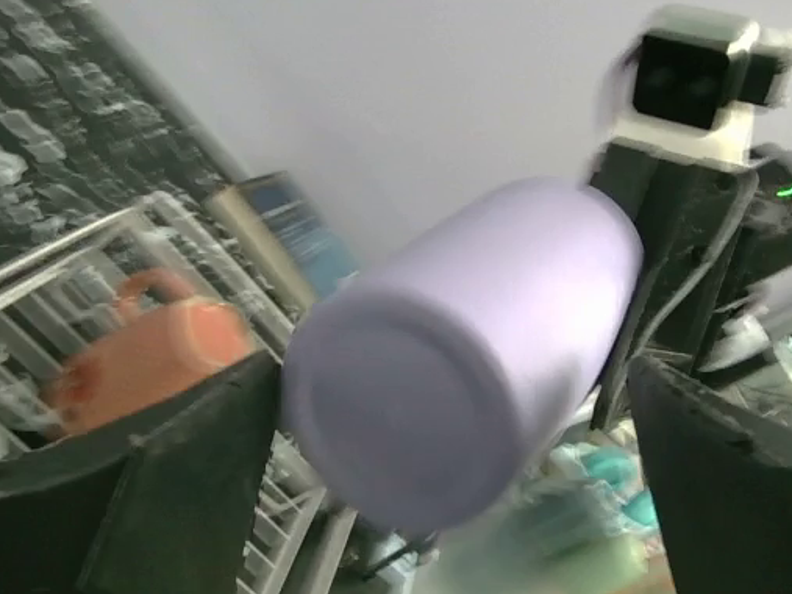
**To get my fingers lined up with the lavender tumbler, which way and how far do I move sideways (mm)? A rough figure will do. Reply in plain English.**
Close to 3 mm left.

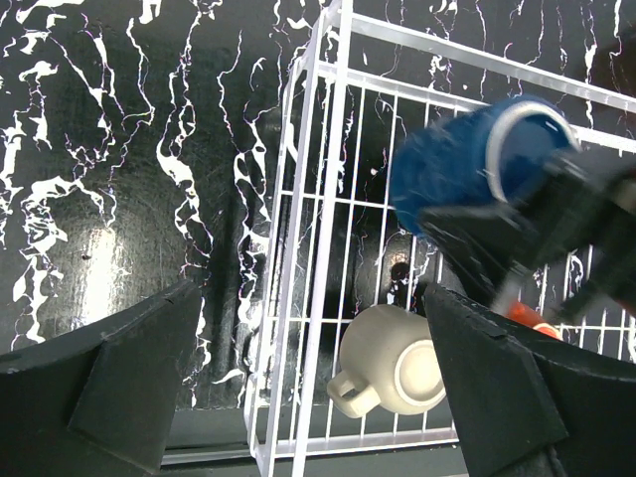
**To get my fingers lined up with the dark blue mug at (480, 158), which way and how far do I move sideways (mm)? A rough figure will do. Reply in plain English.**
Close to 86 mm right.

